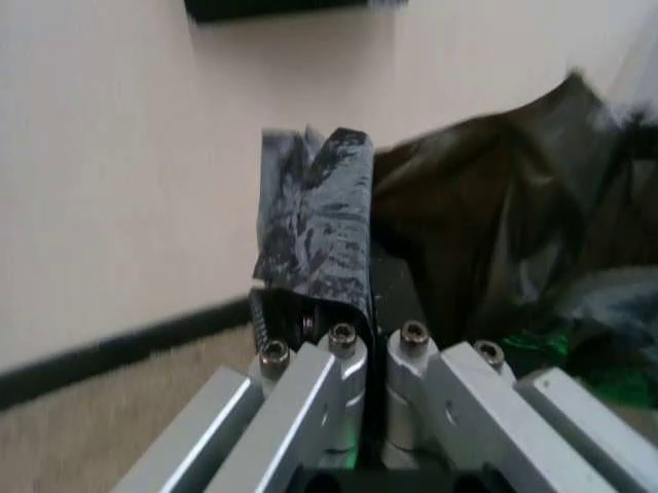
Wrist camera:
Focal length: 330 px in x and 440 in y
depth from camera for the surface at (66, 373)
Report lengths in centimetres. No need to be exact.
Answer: 53cm.
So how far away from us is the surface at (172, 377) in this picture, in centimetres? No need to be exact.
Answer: Estimated at 56cm.
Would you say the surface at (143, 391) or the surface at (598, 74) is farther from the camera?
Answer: The surface at (598, 74) is farther.
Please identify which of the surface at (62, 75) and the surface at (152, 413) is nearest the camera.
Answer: The surface at (62, 75).
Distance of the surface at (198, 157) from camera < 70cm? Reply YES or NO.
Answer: YES
